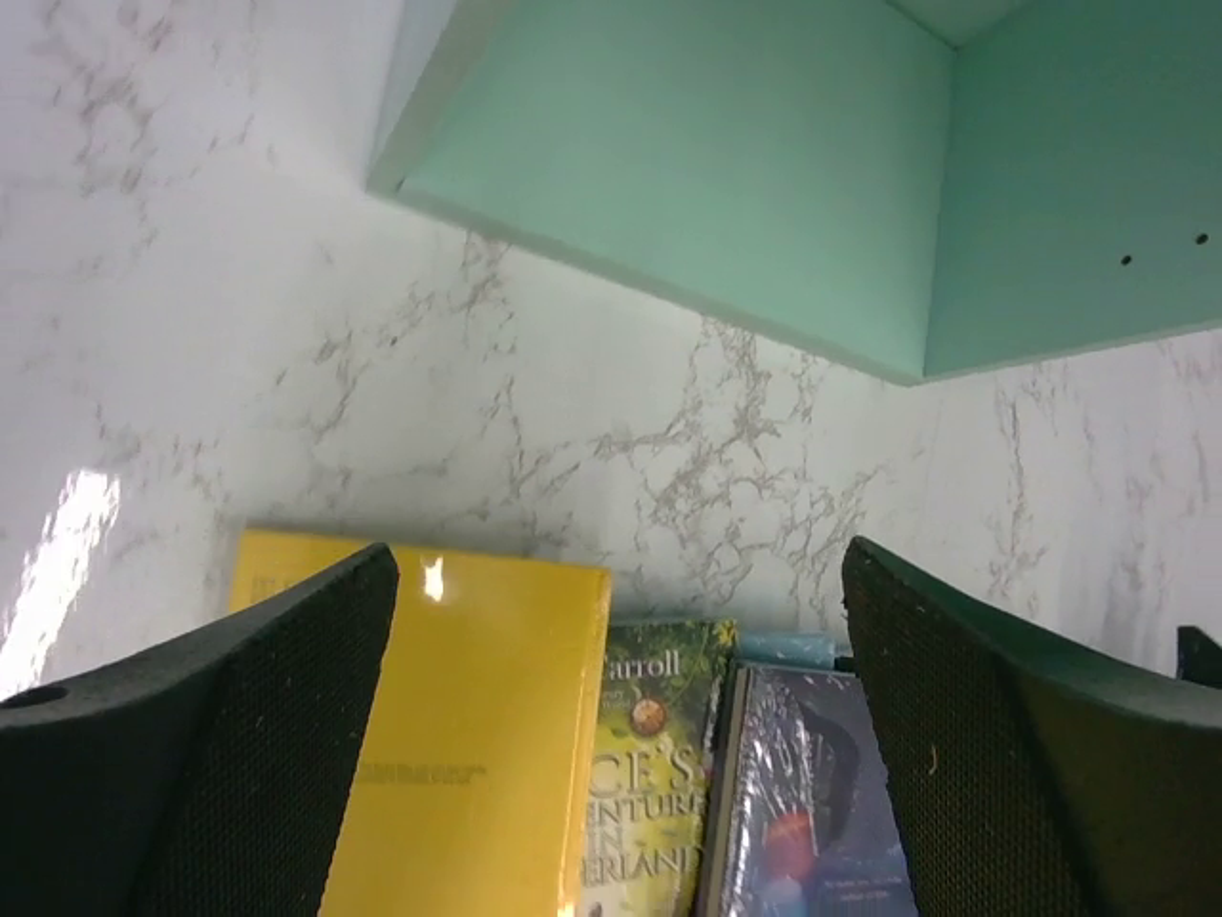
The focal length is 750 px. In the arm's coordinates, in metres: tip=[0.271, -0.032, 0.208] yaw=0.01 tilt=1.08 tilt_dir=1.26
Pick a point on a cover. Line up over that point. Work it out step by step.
Cover: pixel (472, 772)
Where the gripper would land: (388, 551)
Error right in the image ≈ 0.027 m
Error up in the image ≈ -0.088 m
Image right, in the arm's axes = (cos(yaw), sin(yaw)) = (cos(0.01), sin(0.01)) = (1.000, 0.010)
Image up, in the arm's axes = (-sin(yaw), cos(yaw)) = (-0.010, 1.000)
Move = error right × image right + error up × image up = 0.027 × (1.000, 0.010) + (-0.088) × (-0.010, 1.000) = (0.028, -0.088) m
Goal = tip + move = (0.271, -0.032) + (0.028, -0.088) = (0.299, -0.120) m
Length of the move = √(0.028² + (-0.088)²) = 0.092 m
Lined up before the move (within 0.02 m)? 0.092 ≥ 0.02, so no
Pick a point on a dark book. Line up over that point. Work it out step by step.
Dark book: pixel (799, 839)
Where the gripper would land: (388, 551)
Error right in the image ≈ 0.169 m
Error up in the image ≈ -0.131 m
Image right, in the arm's axes = (cos(yaw), sin(yaw)) = (cos(0.01), sin(0.01)) = (1.000, 0.010)
Image up, in the arm's axes = (-sin(yaw), cos(yaw)) = (-0.010, 1.000)
Move = error right × image right + error up × image up = 0.169 × (1.000, 0.010) + (-0.131) × (-0.010, 1.000) = (0.170, -0.129) m
Goal = tip + move = (0.271, -0.032) + (0.170, -0.129) = (0.441, -0.161) m
Length of the move = √(0.170² + (-0.129)²) = 0.213 m
Lined up before the move (within 0.02 m)? 0.213 ≥ 0.02, so no
